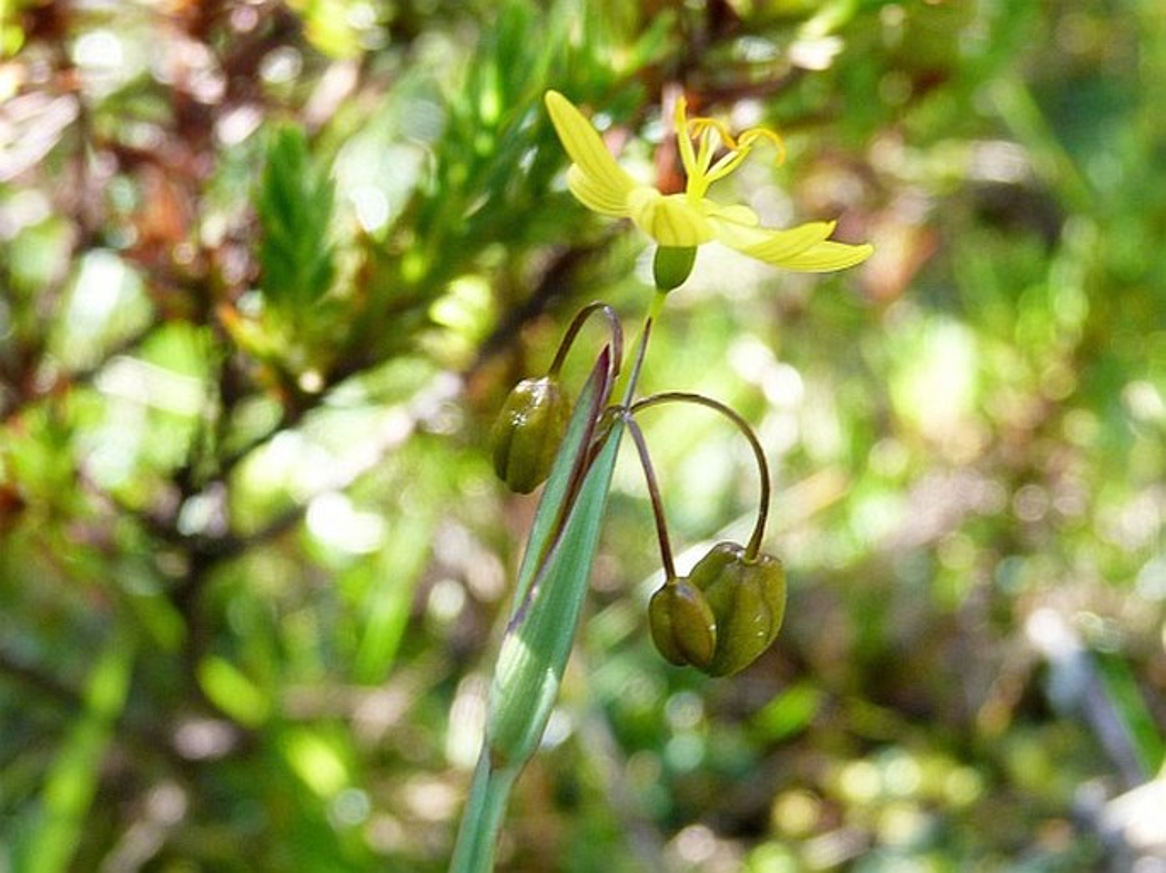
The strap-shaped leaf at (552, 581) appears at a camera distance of 0.11 m.
